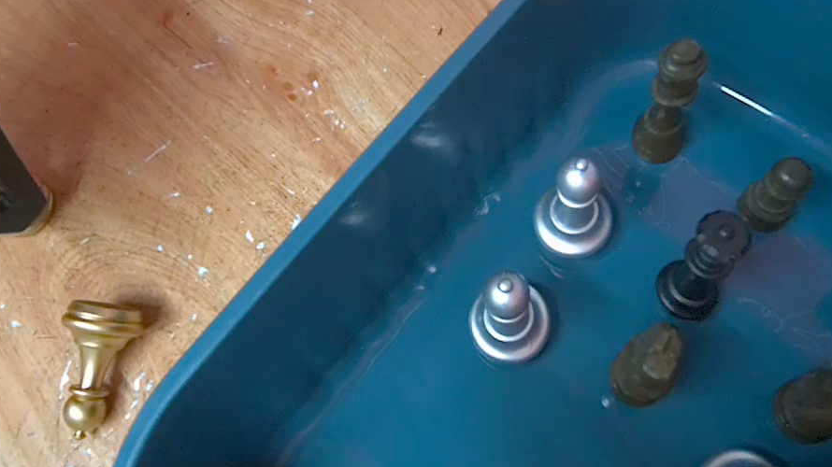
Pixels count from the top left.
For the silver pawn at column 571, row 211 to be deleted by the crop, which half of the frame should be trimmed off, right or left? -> right
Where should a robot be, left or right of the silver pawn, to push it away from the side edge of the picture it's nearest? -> right
